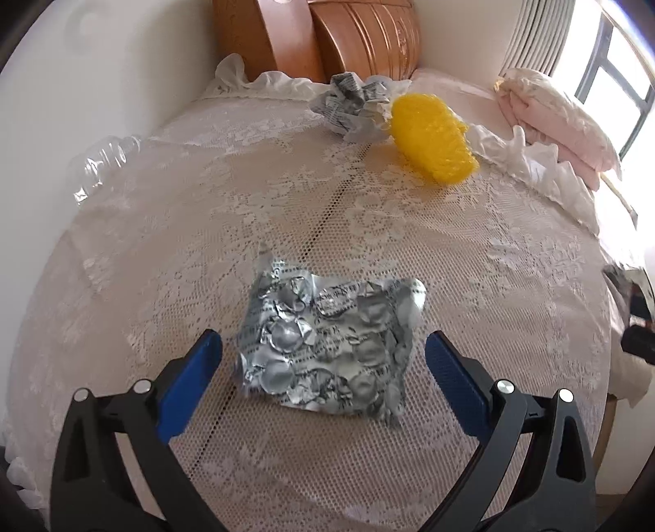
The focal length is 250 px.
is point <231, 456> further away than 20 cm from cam nope
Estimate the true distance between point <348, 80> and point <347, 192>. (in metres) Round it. 0.10 m
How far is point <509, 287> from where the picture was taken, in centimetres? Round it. 14 cm
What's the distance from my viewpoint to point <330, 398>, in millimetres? 112 mm
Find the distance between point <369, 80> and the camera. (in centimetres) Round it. 17 cm
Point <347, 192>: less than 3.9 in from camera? nope
